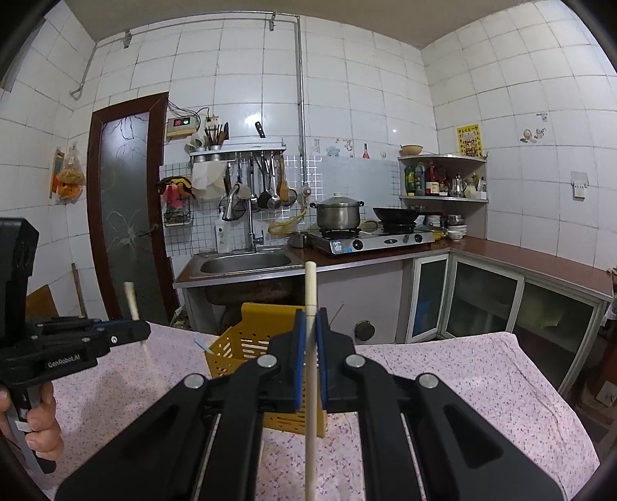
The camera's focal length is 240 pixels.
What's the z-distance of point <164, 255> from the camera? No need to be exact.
134 centimeters
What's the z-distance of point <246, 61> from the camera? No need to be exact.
122 centimeters
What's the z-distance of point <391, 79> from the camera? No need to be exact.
158 centimeters
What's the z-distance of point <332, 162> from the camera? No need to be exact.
156 centimeters
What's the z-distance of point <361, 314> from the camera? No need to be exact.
126 centimeters
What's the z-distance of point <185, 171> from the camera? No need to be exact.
127 centimeters
